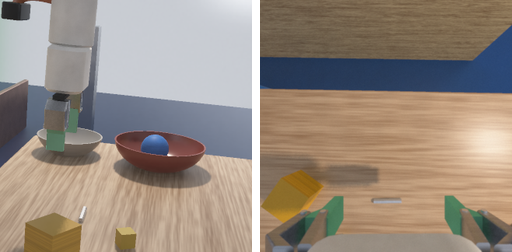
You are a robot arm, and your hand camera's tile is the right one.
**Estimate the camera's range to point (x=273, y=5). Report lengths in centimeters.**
54.0 cm from the camera.

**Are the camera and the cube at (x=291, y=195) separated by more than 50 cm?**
nope

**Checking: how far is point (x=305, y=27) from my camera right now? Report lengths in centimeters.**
65.0 cm, roughly.

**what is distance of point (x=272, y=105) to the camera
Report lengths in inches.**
Estimated at 11.3 in.

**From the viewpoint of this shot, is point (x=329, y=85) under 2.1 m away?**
yep

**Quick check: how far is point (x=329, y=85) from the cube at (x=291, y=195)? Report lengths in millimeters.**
777 mm

